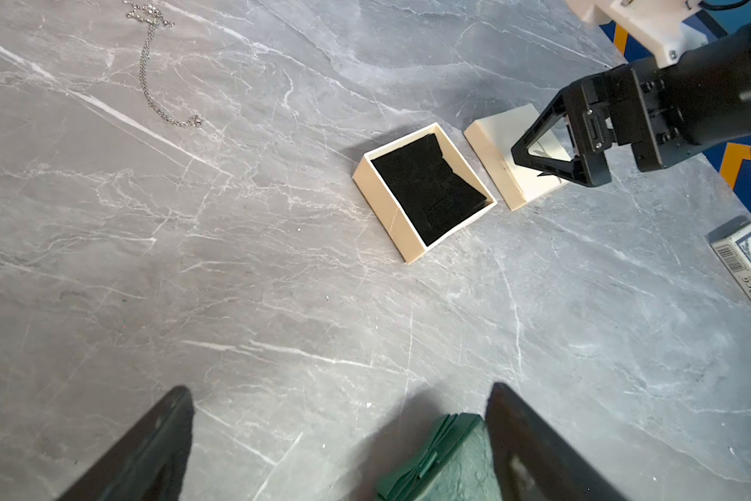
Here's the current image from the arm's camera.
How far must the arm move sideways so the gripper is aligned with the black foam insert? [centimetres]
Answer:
7.6 cm right
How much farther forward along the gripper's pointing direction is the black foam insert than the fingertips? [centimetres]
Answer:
Roughly 19.7 cm
